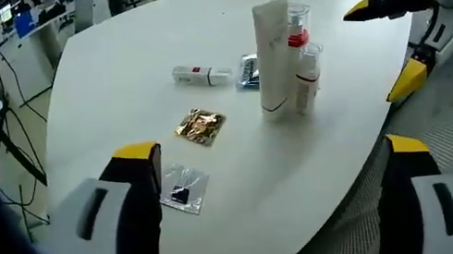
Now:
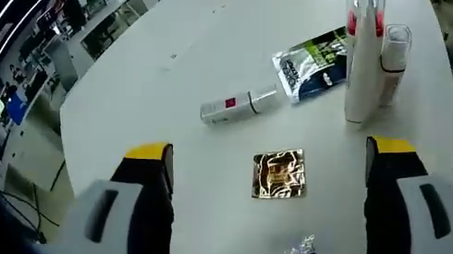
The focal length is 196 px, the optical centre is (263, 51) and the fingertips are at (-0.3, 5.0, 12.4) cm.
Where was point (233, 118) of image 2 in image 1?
[194, 82]
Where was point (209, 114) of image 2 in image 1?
[179, 72]
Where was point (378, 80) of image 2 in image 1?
[289, 82]
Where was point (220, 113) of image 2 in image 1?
[187, 74]
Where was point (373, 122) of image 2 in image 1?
[287, 121]
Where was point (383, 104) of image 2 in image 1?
[300, 111]
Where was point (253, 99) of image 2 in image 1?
[211, 73]
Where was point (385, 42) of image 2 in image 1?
[302, 54]
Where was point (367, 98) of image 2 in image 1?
[275, 92]
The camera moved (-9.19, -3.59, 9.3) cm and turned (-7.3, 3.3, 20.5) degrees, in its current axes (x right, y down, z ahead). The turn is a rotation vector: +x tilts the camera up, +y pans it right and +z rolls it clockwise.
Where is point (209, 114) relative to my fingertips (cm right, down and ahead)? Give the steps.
Match in image 1: (179, 72)
Lens distortion: small
Without the rotation = (179, 72) rotated by (7.3, -3.3, -20.5) degrees = (175, 78)
Shift in y = 78 - 114 = -36 px
Pixels from centre = 78 - 51 = 27 px
Depth = (focal length · move down - pixels from centre · move ahead) / shift = (196 · (-3.59) - 27 · 9.3) / (-36) = (-703.64 - 251.1) / (-36) = -954.74 / (-36) = 26.5 cm
Right of the camera ≈ -7.8 cm
Down from the camera ≈ 9.3 cm
From the fingertips = (right, down, depth) - fingertips = (-7.8, 9.3, 26.5) - (-0.3, 5.0, 12.4) = (-7.5, 4.3, 14.1) cm
Is that point where the fingertips would close? no
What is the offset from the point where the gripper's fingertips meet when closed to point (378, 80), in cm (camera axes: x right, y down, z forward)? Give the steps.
Match in image 1: (289, 82)
Lens distortion: too large to triangulate
Depth by eye ≈ 18.2 cm
Right of the camera ≈ 12.4 cm
Down from the camera ≈ 3.2 cm
From the fingertips = (right, down, depth) - fingertips = (12.4, 3.2, 18.2) - (-0.3, 5.0, 12.4) = (12.7, -1.8, 5.8) cm
Is that point where the fingertips would close? no
